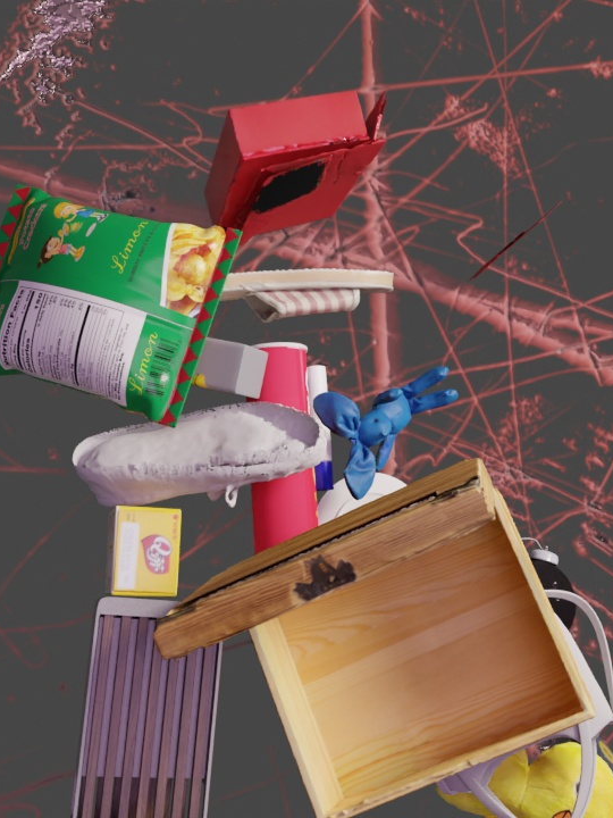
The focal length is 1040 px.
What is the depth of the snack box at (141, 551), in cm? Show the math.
Edge pixels: (145, 506), (145, 596)
Physical size ≈ 8.7 cm
Apparent size = 596 - 506 = 90 px
Distance from the camera = focal length × physical size / apparent size = 1040 × 8.7 / 90 = 100.5 cm
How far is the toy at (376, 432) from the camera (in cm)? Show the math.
Edge pixels: (322, 423), (449, 369)
Physical size ≈ 14.7 cm
Apparent size = √((449 - 322)² + (423 - 369)²) = 138 px
Distance from the camera = focal length × physical size / apparent size = 1040 × 14.7 / 138 = 110.8 cm
